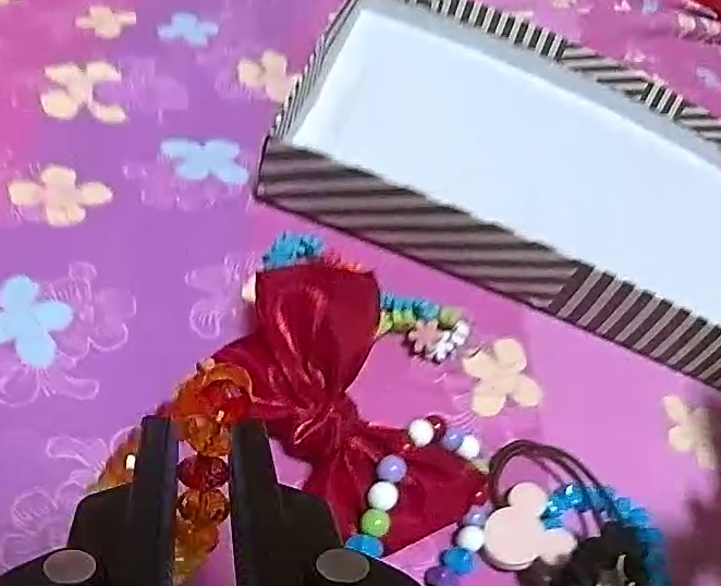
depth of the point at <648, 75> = 54.9 centimeters
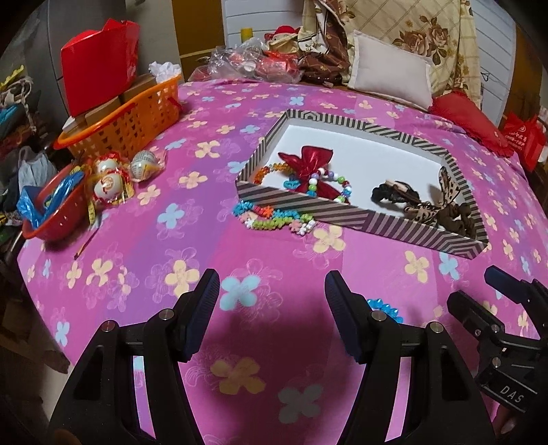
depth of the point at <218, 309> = 17.7 centimeters
